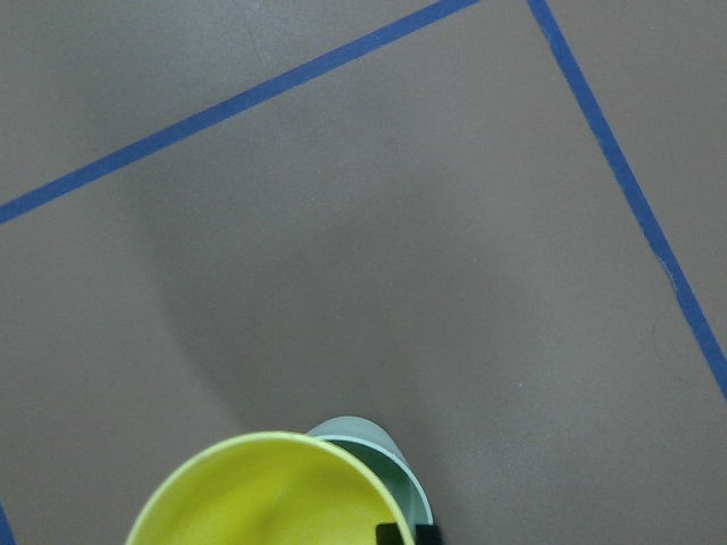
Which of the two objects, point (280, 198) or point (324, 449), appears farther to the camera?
point (280, 198)

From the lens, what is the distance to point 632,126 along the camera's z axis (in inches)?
11.96

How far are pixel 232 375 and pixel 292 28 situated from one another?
20.7 cm

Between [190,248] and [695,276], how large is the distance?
11.47 inches

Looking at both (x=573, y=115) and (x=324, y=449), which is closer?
(x=324, y=449)

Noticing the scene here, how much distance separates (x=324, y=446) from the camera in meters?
0.17

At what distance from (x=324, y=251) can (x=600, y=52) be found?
7.84 inches

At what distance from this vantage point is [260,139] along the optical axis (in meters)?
0.31

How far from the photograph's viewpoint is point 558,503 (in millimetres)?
294

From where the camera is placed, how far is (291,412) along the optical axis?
299mm

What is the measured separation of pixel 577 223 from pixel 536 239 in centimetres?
2.5

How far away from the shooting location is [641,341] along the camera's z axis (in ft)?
0.98

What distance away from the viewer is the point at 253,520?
205mm

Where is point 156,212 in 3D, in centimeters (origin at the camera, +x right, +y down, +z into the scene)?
(-12.1, -3.4, 30.7)

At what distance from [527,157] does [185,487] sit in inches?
9.61

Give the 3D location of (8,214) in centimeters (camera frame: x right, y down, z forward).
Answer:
(-21.0, -3.3, 30.8)

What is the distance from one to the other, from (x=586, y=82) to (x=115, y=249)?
292 millimetres

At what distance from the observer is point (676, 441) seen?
0.29 meters

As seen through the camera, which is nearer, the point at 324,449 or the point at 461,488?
the point at 324,449

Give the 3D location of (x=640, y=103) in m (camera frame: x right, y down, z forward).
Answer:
(0.161, -0.097, 0.304)

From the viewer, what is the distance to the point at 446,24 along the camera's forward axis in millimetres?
309
